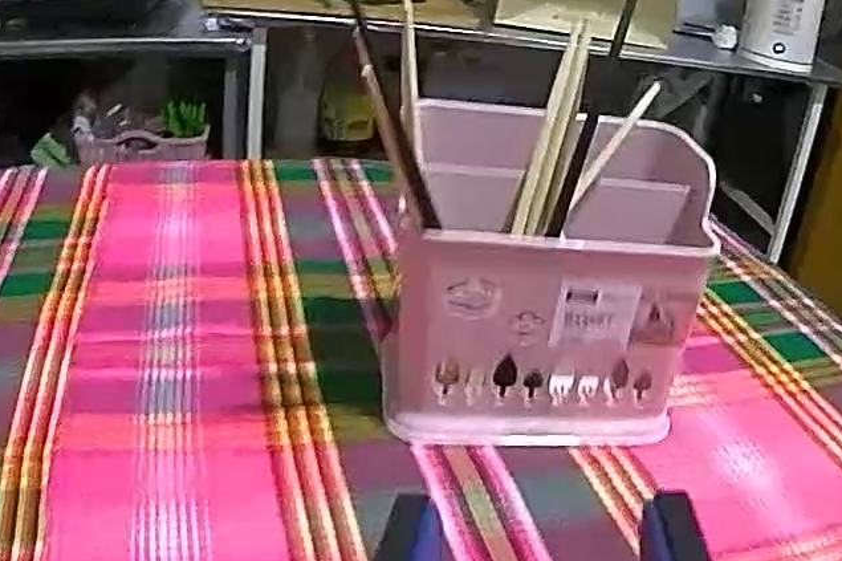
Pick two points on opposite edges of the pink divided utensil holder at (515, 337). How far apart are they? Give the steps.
Physical size ≈ 13.8 cm
Opposite edges: (400, 266), (697, 301)
Size in pixels = sqrt((697 - 400)^2 + (301 - 266)^2) = 299 px
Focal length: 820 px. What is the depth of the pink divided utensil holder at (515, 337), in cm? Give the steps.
Depth = focal length * physical size / size in pixels = 820 * 13.8 / 299 = 37.8 cm
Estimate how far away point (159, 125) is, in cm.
116.6
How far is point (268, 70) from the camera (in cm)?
121.2
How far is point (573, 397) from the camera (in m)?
0.40
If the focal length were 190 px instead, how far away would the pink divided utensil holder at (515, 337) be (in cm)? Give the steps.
Depth = focal length * physical size / size in pixels = 190 * 13.8 / 299 = 8.8 cm
